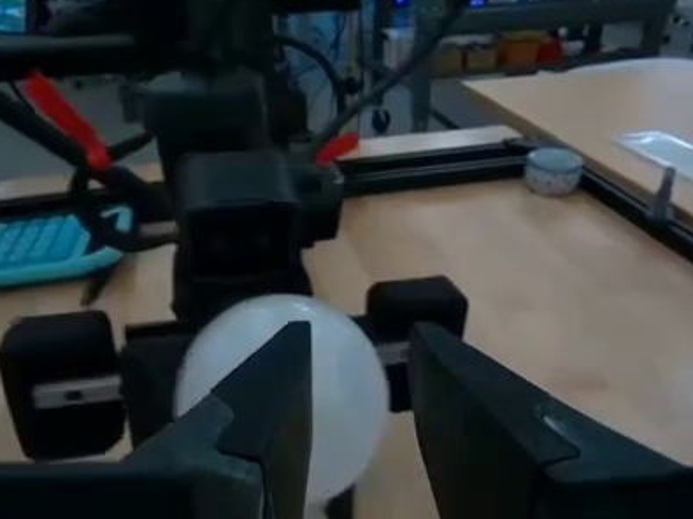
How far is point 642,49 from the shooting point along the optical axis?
312.0 centimetres

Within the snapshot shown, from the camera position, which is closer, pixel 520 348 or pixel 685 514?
pixel 685 514

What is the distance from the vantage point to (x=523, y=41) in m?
2.867

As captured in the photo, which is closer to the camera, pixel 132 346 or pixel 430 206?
pixel 132 346

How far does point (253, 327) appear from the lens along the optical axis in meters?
0.148

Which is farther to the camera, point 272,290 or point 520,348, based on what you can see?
point 520,348

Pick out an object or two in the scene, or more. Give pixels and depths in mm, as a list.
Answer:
- globe [348, 397]: 143 mm

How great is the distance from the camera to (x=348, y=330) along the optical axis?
152mm

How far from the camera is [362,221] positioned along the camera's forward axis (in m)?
0.635

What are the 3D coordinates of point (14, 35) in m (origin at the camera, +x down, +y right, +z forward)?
(-0.362, -0.537, 0.887)

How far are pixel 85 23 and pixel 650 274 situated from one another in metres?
0.872

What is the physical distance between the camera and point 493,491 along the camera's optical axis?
0.069 m

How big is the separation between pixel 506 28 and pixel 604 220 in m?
2.433

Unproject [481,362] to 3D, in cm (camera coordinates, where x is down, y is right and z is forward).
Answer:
(1.6, 2.0, 8.9)

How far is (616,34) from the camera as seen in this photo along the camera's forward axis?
3242 mm

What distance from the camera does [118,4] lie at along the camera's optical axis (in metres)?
0.856

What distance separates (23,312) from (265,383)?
492 mm

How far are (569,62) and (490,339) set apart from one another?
2.858 m
